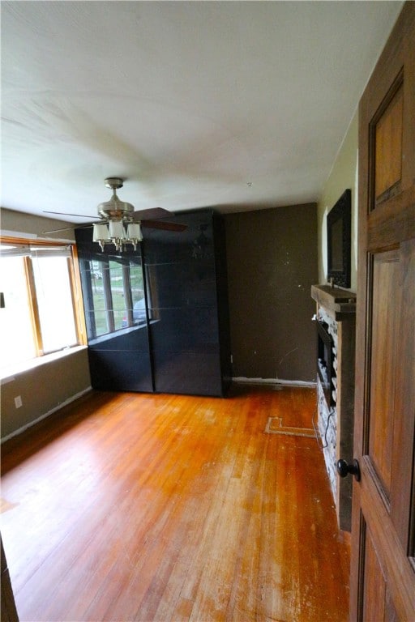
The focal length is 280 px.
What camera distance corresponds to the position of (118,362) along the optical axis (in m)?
3.98

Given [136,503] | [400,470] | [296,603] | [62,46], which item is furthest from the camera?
[136,503]

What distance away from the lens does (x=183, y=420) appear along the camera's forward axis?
10.3ft

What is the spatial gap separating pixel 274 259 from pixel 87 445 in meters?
3.09

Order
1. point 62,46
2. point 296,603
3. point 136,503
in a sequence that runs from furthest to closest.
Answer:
point 136,503
point 296,603
point 62,46

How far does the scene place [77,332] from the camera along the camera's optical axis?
410 centimetres

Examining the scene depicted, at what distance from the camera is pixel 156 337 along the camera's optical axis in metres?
3.78

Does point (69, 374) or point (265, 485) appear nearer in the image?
point (265, 485)

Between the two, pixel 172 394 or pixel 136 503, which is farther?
pixel 172 394

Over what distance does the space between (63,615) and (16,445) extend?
192cm

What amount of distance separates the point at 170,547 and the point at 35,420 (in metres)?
2.38

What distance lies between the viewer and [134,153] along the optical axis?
5.86 ft

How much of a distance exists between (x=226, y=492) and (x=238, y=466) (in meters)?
0.30

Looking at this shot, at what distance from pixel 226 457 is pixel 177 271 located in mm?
2171

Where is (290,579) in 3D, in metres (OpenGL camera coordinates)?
(0.43, -1.40, -1.47)

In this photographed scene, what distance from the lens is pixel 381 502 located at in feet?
2.53

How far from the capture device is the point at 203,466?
2381 millimetres

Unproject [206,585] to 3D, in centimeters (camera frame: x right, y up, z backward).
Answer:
(-1, -142, -146)

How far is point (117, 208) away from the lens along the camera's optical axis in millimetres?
2107

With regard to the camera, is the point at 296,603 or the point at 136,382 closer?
the point at 296,603

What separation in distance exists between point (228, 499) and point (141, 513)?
607 mm

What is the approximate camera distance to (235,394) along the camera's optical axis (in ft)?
12.3

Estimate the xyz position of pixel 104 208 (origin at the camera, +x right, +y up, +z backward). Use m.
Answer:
(-0.77, 0.76, -2.11)
